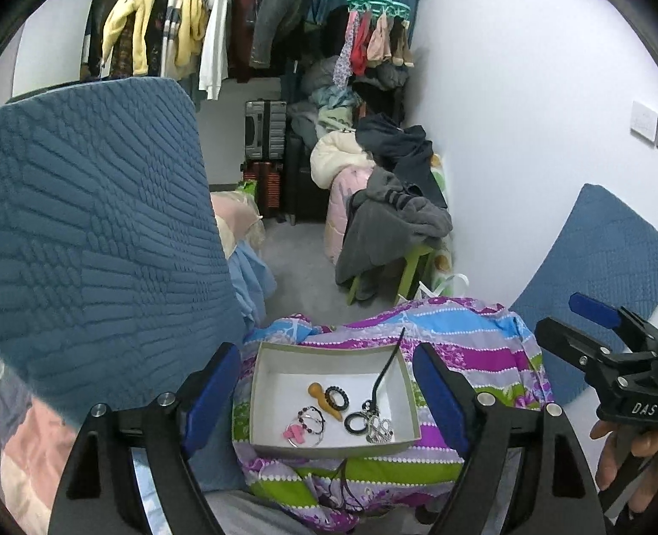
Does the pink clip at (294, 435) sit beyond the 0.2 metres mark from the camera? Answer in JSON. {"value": true}
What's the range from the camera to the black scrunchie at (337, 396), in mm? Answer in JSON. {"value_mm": 455}
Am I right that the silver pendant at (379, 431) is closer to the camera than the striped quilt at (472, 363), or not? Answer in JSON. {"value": true}
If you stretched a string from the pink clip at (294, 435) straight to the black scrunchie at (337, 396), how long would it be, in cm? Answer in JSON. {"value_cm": 11.6}
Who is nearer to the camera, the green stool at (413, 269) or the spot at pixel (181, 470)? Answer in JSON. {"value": "spot at pixel (181, 470)"}
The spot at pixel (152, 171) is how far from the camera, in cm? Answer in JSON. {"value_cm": 20.0}
